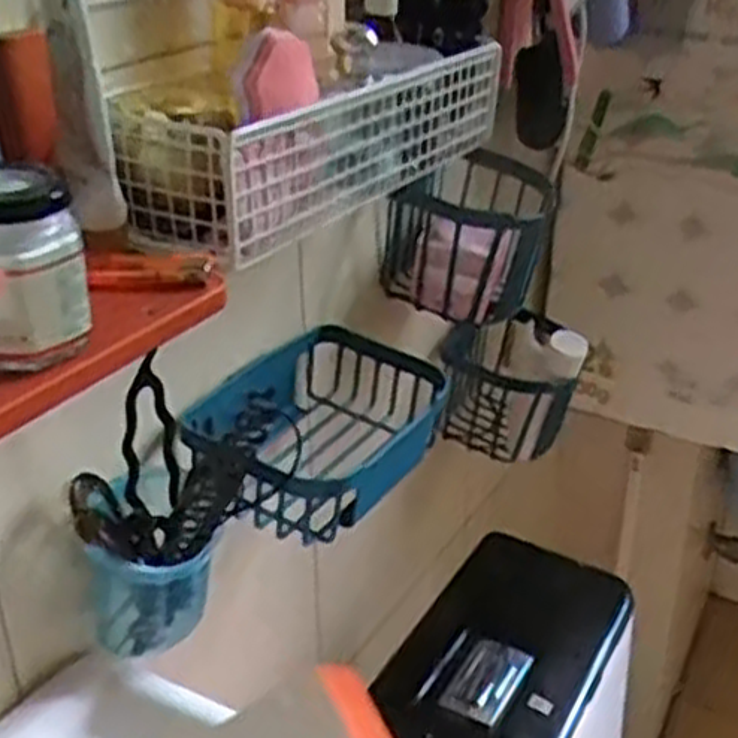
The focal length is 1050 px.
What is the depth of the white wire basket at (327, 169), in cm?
63.5
